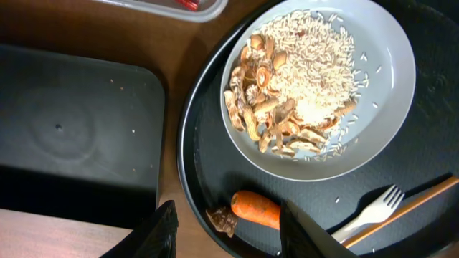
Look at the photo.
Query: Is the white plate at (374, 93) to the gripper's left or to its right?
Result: right
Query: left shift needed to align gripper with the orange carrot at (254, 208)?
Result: nope
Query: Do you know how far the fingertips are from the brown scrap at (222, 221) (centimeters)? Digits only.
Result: 20.3
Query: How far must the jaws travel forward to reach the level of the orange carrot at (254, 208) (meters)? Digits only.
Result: 0.134
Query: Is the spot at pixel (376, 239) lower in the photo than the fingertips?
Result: yep
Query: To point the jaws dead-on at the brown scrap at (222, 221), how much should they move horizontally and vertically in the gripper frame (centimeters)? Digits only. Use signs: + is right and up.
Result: (-0.9, -15.2)
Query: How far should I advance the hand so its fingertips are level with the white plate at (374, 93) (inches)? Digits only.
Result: 6.3
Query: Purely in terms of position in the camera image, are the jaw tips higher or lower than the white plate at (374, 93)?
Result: lower
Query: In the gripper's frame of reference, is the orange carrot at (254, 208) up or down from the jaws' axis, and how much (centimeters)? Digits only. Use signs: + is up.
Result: -13.2
